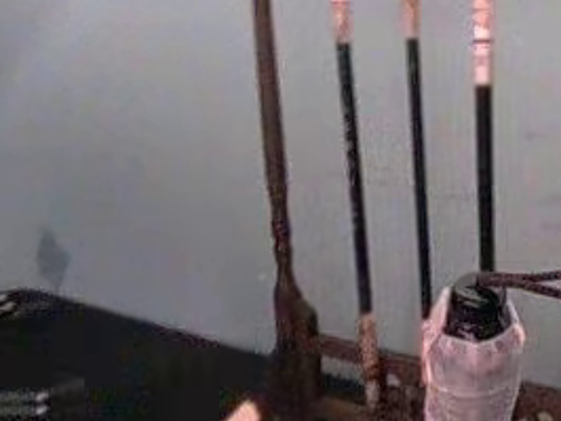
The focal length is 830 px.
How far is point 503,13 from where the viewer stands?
52.2 cm

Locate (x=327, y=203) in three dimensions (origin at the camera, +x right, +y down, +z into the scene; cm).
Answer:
(4.0, -0.5, 67.6)

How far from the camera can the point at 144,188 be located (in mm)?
842

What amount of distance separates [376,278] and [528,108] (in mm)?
200

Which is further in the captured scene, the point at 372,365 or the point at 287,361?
the point at 287,361

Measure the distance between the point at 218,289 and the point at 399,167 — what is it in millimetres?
265

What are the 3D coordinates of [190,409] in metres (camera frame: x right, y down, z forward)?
(-0.072, 0.165, 0.693)

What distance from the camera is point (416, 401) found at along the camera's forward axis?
498mm

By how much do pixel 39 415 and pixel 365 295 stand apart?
7.73 inches

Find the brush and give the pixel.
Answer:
(469, 411)

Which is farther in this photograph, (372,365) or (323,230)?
(323,230)

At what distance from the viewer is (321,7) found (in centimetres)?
62.8

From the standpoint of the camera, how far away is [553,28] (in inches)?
19.69

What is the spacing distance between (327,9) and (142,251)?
362 millimetres

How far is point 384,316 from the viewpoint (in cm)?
66.9

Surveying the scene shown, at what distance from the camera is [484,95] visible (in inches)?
15.72

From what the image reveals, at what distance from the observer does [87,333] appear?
2.911ft

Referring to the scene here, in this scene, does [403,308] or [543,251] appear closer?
[543,251]
